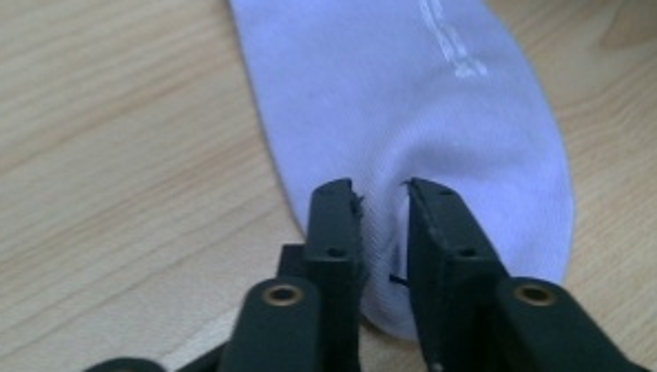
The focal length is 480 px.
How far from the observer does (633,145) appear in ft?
0.46

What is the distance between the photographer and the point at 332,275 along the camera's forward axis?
75 mm

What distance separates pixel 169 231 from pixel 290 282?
2.49 inches

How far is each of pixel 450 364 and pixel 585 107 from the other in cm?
10.5

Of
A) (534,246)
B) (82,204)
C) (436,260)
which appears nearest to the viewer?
(436,260)

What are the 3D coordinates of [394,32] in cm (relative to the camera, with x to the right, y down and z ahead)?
(2.0, -4.5, 14.2)

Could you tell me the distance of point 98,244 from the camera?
0.402 feet

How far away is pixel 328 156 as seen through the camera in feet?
0.38

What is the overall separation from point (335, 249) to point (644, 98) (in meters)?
0.13

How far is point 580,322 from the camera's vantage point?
0.06 m

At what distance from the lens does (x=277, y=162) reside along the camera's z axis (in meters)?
0.12

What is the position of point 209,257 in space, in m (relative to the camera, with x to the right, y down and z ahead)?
(-0.030, 0.018, 0.122)

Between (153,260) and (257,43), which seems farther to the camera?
(257,43)

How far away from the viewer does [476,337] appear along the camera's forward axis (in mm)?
76

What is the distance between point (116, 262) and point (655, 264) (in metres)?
0.14

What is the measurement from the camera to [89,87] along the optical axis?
5.67 inches

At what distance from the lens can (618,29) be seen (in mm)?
161

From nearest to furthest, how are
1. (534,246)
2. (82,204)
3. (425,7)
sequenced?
(534,246) < (82,204) < (425,7)

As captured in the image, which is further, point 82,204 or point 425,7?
point 425,7

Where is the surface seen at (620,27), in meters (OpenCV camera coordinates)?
(0.099, -0.054, 0.162)

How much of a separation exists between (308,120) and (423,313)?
0.197 feet

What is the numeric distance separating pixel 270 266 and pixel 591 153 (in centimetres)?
9.8

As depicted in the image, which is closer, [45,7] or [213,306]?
[213,306]
